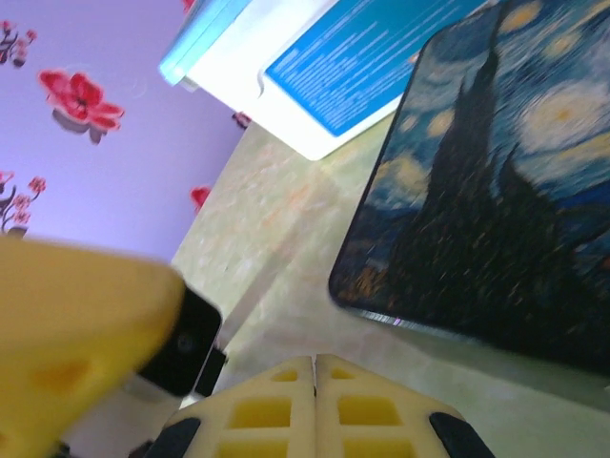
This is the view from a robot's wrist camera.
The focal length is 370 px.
camera range to pixel (x=296, y=81)	326 millimetres.
pixel (x=301, y=422) depth	62 millimetres.
lens-to-pixel (x=172, y=254) distance	659 millimetres.
range to pixel (x=351, y=408)	72 millimetres.
